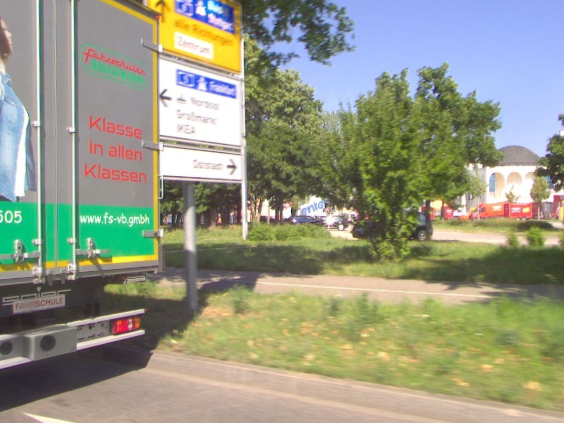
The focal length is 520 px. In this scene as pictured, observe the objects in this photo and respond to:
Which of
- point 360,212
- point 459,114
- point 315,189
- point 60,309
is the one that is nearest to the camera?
point 60,309

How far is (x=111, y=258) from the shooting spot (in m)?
4.64

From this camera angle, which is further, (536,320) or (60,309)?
(536,320)

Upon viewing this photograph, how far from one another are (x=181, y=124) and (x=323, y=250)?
1242cm

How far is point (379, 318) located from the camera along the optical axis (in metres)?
7.03

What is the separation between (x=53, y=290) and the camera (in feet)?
14.5

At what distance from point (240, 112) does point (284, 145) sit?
32.5 m

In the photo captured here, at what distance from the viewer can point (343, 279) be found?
12.4 metres

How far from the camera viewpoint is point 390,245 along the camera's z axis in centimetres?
1472

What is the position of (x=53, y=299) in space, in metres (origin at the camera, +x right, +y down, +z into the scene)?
(-1.96, 0.73, 4.41)

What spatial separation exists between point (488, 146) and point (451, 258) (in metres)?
5.67

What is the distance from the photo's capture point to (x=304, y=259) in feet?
56.9

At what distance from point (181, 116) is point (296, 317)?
3.34 m

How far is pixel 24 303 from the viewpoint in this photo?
4188 millimetres

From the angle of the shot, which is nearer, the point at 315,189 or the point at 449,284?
the point at 449,284

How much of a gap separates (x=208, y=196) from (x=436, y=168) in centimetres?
3702

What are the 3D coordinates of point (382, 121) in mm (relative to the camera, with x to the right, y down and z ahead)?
(2625, -2252, 13512)

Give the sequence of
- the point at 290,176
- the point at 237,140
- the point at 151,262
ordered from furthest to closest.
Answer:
the point at 290,176 > the point at 237,140 > the point at 151,262

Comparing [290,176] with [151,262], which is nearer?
[151,262]

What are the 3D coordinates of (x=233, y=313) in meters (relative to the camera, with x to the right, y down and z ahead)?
(-0.74, 1.51, 7.88)

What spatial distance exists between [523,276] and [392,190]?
12.5 ft

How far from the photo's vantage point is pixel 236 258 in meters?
16.5

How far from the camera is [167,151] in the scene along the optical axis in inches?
198
